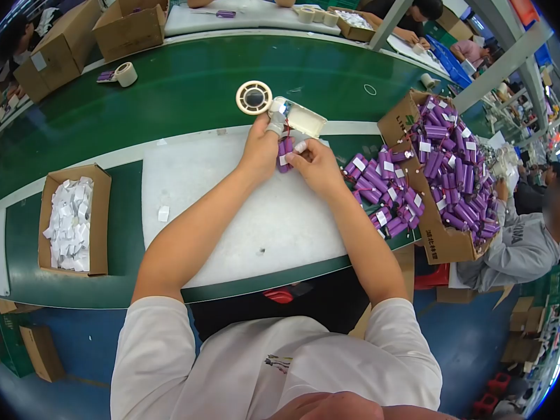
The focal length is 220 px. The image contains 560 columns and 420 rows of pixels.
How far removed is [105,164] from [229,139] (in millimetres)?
291

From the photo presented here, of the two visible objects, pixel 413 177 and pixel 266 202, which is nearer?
pixel 266 202

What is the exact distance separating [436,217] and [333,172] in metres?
0.291

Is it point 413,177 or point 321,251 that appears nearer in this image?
point 321,251

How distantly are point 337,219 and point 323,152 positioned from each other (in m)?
0.127

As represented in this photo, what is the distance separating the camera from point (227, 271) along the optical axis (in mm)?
359

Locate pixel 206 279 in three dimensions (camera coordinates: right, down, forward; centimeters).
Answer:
(-12.7, 12.1, 34.6)

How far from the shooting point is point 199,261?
1.018ft

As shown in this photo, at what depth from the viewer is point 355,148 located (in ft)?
1.606

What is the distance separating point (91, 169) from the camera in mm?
276

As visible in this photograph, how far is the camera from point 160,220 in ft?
1.158

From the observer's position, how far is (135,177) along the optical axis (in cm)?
35.7

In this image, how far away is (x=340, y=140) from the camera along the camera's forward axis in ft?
1.581

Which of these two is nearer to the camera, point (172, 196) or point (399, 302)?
point (399, 302)

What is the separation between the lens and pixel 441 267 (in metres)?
0.935

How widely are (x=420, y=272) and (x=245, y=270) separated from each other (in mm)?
1596

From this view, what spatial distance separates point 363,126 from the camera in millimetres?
511

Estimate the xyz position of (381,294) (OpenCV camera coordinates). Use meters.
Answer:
(0.191, 0.159, 0.348)

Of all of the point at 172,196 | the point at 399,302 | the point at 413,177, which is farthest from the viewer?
the point at 413,177

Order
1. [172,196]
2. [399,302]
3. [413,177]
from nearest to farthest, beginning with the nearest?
[399,302] → [172,196] → [413,177]

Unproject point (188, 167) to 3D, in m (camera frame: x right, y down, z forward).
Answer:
(-0.177, -0.081, 0.383)

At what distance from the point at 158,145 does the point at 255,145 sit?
223 mm

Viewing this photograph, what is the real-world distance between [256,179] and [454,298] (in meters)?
2.072
